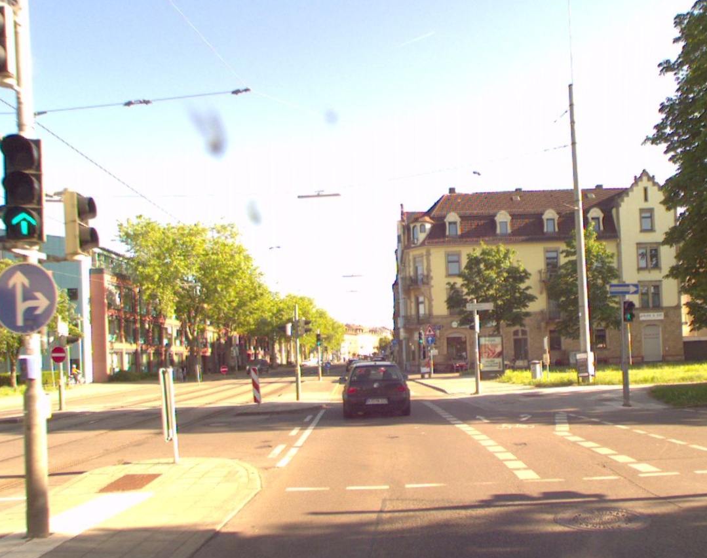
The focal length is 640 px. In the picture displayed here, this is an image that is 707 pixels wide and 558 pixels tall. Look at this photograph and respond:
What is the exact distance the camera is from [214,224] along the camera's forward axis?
73361mm

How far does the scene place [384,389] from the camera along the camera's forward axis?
15.0 m

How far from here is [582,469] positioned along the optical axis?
7.54 m

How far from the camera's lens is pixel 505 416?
1467 cm

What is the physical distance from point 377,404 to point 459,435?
367cm

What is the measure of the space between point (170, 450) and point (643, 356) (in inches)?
2053

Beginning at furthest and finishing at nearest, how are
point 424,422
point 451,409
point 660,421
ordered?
1. point 451,409
2. point 424,422
3. point 660,421

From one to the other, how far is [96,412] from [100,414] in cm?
120

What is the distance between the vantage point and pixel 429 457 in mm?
9068

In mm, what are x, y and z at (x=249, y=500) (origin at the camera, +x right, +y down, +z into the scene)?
(-1077, 2350, 6777)

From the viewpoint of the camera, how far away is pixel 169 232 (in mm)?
74094

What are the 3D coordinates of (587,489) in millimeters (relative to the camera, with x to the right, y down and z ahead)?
(2560, 2254, 6469)

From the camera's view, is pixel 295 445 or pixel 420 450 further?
pixel 295 445

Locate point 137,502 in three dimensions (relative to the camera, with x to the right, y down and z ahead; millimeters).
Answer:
(-2251, 2359, 6853)

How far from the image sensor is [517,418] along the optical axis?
45.7 feet

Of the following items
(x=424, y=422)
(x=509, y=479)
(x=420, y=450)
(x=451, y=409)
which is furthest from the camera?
(x=451, y=409)

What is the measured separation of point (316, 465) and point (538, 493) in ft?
11.3

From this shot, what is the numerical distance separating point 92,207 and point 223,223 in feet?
225

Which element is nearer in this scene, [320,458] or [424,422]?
[320,458]

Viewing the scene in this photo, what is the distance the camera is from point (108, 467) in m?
8.80

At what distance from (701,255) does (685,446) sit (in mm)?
10592

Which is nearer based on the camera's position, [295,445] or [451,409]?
[295,445]

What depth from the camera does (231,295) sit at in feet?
228
